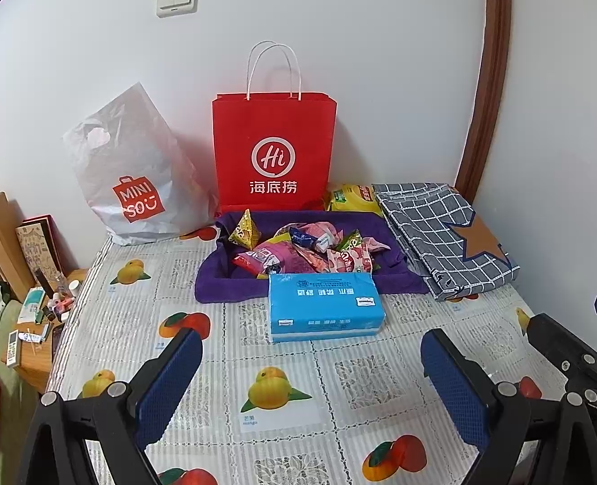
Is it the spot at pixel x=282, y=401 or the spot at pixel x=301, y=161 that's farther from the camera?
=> spot at pixel x=301, y=161
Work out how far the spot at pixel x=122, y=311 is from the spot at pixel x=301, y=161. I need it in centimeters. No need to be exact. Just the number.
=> 43
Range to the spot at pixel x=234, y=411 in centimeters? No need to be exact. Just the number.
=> 28
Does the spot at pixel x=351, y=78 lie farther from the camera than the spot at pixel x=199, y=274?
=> Yes
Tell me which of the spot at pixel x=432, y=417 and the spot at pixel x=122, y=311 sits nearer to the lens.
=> spot at pixel x=432, y=417
